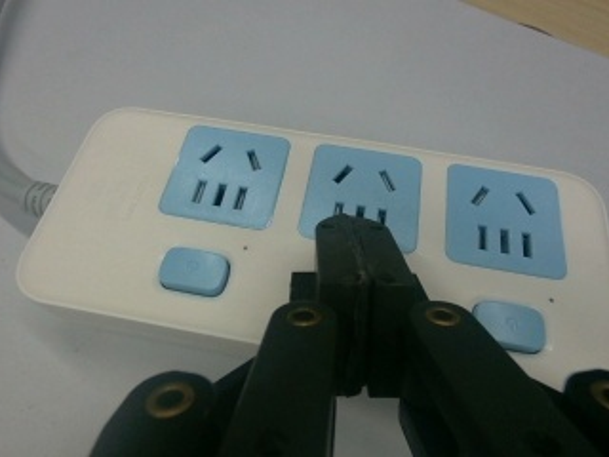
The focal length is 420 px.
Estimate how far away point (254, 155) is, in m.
0.13
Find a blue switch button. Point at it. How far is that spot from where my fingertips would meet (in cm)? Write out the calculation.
Where the fingertips would meet: pixel (344, 252), depth ~ 11.2 cm
Blue switch button: pixel (193, 273), depth ~ 11.1 cm
Ahead = object depth - fingertip depth = 11.1 - 11.2 = -0.1 cm
Right of the fingertips ~ -4.0 cm
Down from the fingertips ~ 0.6 cm
Distance = sqrt(ahead**2 + right**2 + down**2) = sqrt((-0.1)**2 + (-4.0)**2 + 0.6**2) = 4.0 cm
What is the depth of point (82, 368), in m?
0.13
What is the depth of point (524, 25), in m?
0.21
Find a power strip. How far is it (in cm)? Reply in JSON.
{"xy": [170, 242], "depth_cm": 11.6}
